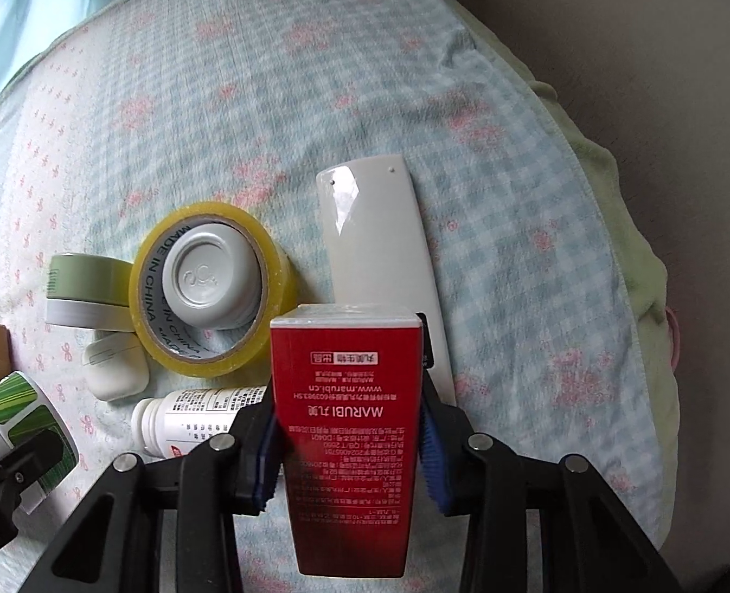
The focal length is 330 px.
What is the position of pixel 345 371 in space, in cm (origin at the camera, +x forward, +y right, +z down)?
(8.9, -0.5, 2.0)

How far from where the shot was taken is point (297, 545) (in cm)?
9.2

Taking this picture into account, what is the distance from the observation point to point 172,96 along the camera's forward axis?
25.9cm

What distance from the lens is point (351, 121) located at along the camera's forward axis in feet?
0.82

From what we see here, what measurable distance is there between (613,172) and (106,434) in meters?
0.55

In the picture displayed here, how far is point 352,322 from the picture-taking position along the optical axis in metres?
0.09

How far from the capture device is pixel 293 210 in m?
0.24

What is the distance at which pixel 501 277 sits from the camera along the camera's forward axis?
0.23 m

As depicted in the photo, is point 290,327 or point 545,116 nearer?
point 290,327

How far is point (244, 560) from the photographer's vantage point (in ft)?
0.63

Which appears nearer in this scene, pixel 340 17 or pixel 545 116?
pixel 545 116

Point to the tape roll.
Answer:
[210, 298]

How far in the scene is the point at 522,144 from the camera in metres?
0.25

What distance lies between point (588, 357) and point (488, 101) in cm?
23.9

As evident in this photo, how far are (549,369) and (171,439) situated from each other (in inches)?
9.81

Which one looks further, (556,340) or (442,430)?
(556,340)

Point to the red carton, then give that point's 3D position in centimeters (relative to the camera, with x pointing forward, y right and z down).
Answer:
(349, 423), at (9.0, -0.4, 3.6)

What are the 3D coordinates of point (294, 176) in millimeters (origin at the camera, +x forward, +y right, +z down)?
(245, -55, -94)

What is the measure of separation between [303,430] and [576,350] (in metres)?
0.22
